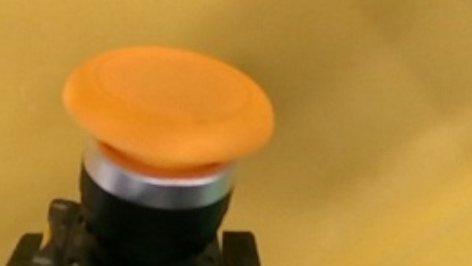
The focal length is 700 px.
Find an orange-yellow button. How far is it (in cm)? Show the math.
Position in the image: (176, 113)
Edges: (69, 111), (272, 111)
Apparent size = 272 - 69 = 203 px
Physical size ~ 4.0 cm
Distance from the camera = focal length * physical size / apparent size = 700 * 4.0 / 203 = 13.8 cm
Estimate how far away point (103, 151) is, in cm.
13.0
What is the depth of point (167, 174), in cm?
12.6
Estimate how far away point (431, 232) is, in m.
0.22
